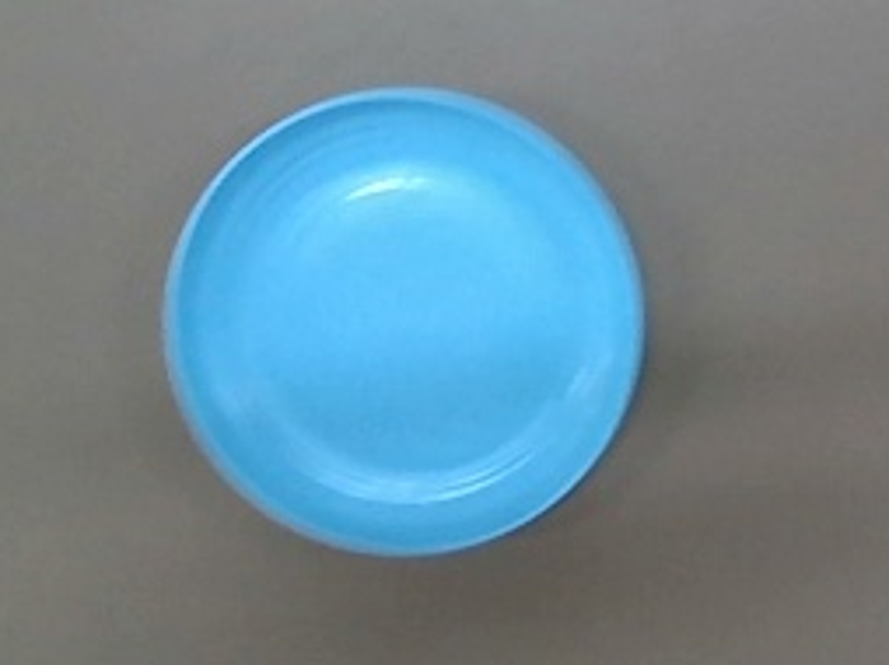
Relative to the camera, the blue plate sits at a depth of 0.581 metres.
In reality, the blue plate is 0.198 metres wide.
